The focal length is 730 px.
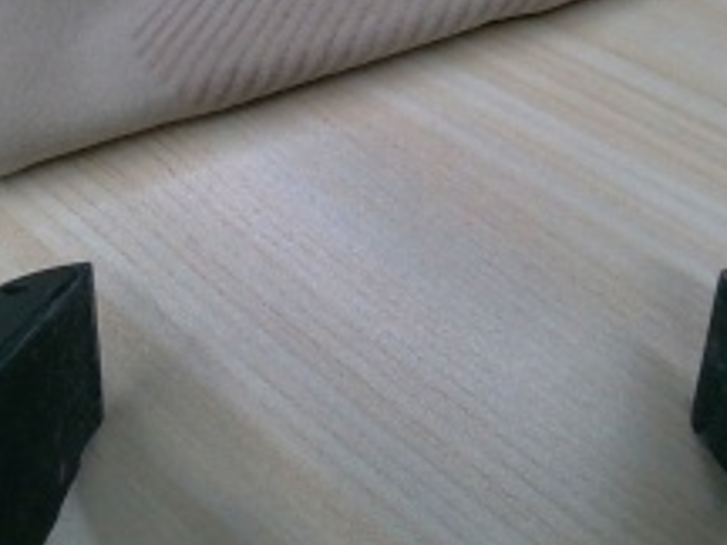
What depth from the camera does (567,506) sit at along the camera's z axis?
0.10m

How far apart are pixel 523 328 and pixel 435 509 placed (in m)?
0.03

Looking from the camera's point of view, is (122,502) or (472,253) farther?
(472,253)

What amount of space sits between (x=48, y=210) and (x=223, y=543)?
6.0 cm

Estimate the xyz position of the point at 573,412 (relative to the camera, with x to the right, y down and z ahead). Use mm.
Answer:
(30, 20, 106)

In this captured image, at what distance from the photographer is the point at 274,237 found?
0.383 ft

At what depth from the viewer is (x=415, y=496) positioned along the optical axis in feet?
0.33

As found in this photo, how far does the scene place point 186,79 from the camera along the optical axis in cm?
12.2

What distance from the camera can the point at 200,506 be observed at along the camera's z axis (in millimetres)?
96

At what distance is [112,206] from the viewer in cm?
11.7

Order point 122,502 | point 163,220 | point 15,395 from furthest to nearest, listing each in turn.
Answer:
point 163,220 → point 122,502 → point 15,395

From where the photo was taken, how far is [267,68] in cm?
12.5

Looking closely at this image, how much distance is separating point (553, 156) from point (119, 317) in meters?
0.08

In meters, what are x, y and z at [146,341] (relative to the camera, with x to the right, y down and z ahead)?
(-0.032, 0.010, 0.107)

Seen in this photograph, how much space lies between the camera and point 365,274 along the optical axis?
0.12 m

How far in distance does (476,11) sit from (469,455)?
8.0 cm

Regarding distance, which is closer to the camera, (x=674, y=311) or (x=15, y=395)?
(x=15, y=395)

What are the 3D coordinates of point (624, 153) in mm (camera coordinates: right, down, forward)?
(45, -21, 127)

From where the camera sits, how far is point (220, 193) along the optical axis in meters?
0.12

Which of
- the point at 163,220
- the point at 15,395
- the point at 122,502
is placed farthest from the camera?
the point at 163,220

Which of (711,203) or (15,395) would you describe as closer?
(15,395)
